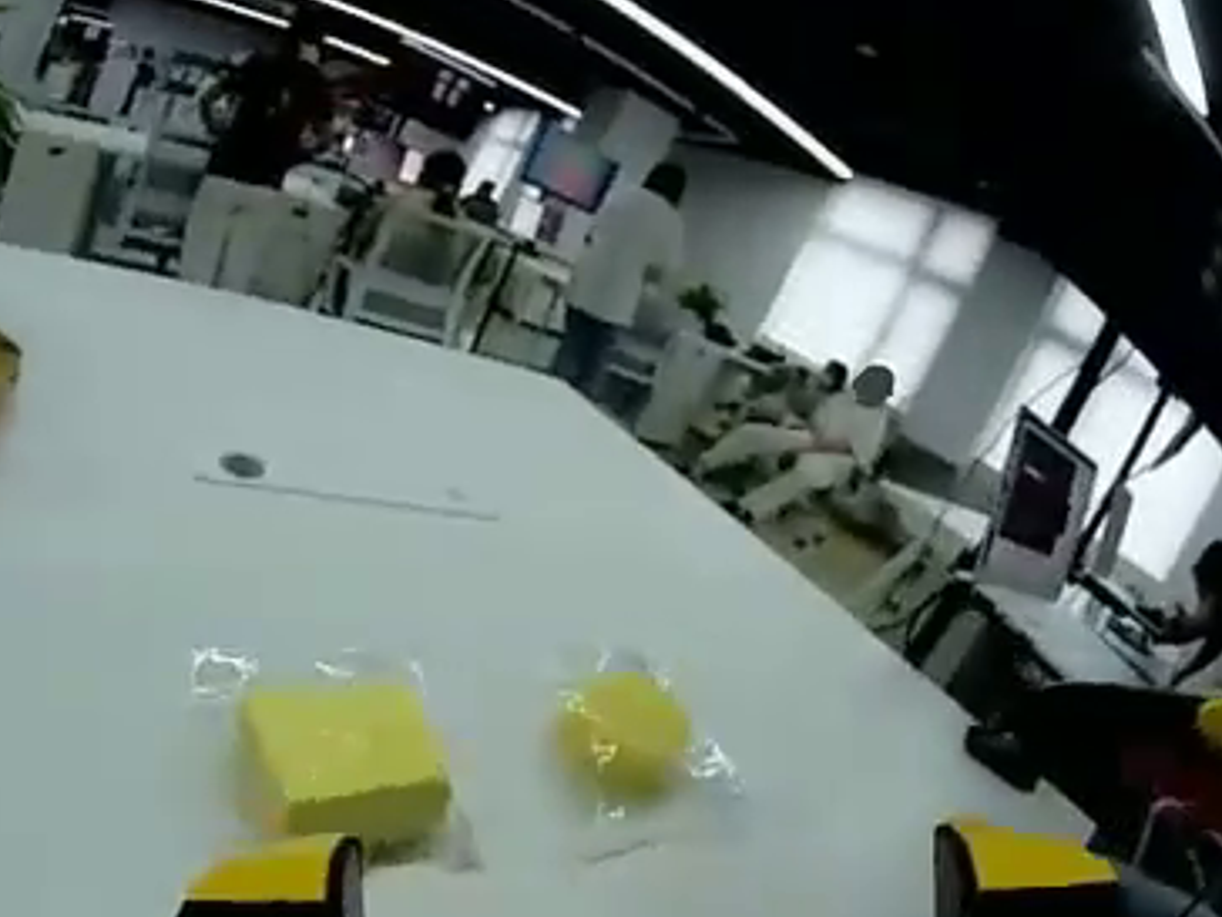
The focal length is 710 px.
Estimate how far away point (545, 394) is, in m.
1.214
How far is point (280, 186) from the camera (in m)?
2.383
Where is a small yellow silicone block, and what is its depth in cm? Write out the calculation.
Pixel: (619, 730)
Edge pixels: (558, 735), (689, 735)
Apparent size = 689 - 558 = 131 px
Actual size: about 7.9 cm
Distance = focal length * actual size / apparent size = 710 * 7.9 / 131 = 42.8 cm
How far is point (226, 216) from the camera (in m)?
2.246
